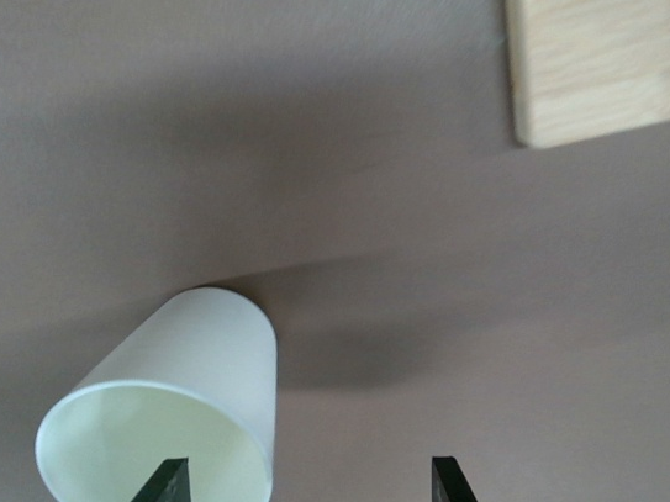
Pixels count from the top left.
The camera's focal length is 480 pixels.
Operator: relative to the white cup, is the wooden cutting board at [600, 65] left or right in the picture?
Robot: Right.
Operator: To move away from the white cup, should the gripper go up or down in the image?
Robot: Down.
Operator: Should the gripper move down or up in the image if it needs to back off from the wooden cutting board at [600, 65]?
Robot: Down.
